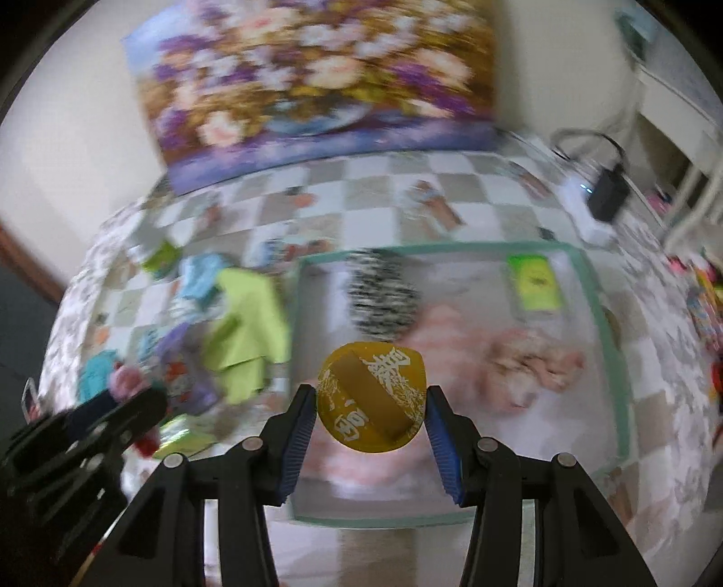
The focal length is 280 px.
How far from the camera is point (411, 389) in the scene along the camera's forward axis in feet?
0.374

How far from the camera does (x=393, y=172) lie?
355 millimetres

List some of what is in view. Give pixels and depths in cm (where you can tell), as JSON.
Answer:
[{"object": "pink cloth", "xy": [456, 334], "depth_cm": 19.0}, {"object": "green packet", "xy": [535, 282], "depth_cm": 22.7}, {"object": "leopard-print scrunchie", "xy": [381, 298], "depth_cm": 22.8}, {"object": "black charger", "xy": [607, 197]}, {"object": "tray", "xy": [605, 334], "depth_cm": 19.8}]

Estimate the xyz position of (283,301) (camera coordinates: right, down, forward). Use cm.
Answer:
(-8.6, -1.8, 28.1)

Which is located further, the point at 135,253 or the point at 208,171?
the point at 208,171

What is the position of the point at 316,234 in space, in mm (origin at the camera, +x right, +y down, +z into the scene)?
(-59, -100, 317)

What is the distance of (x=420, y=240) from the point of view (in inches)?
11.56

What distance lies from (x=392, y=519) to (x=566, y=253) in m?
0.314

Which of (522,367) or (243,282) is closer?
(522,367)

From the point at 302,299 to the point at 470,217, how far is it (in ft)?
0.711

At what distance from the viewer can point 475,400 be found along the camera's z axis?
8.40 inches

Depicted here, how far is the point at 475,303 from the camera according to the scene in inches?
9.90

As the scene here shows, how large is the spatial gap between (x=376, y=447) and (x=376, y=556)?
0.147 metres

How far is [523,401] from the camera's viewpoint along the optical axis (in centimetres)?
18.7

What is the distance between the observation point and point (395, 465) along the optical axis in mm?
198

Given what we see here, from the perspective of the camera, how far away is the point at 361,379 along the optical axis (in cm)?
11.6

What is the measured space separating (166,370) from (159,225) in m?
0.322

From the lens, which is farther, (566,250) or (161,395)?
(566,250)
